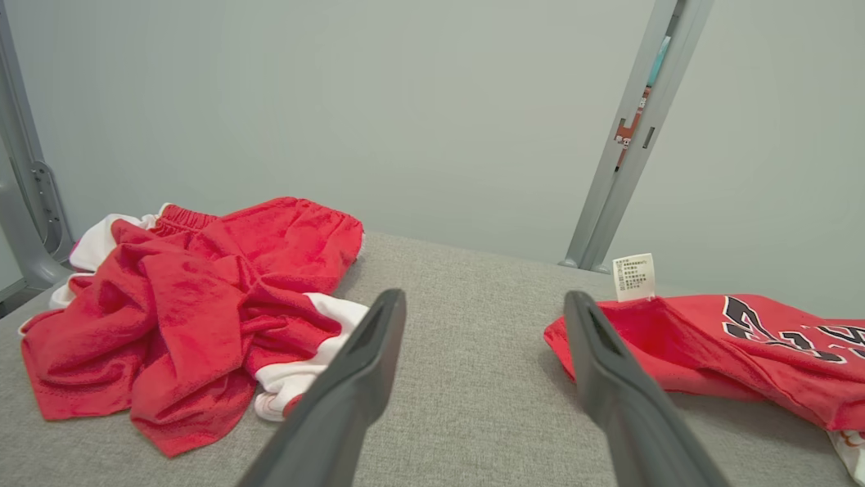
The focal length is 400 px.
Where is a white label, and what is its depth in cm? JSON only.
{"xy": [633, 267], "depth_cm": 26.1}
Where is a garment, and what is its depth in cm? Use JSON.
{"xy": [197, 312], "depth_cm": 21.2}
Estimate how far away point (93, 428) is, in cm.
18.9
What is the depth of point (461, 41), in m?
0.583
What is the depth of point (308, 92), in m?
0.622
